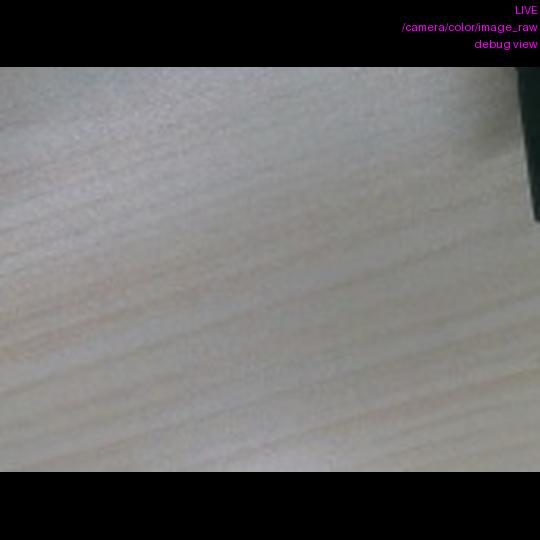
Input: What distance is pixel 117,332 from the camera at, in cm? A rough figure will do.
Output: approx. 12 centimetres
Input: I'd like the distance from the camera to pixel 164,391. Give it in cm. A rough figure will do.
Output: approx. 13 centimetres
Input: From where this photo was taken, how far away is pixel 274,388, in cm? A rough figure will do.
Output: approx. 13 centimetres
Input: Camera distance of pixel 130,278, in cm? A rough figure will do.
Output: approx. 12 centimetres
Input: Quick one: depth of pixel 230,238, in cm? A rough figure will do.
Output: approx. 11 centimetres
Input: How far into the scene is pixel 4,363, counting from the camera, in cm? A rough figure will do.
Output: approx. 13 centimetres
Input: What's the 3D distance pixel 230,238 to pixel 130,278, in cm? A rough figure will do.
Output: approx. 2 centimetres
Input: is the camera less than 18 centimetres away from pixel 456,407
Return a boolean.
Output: true
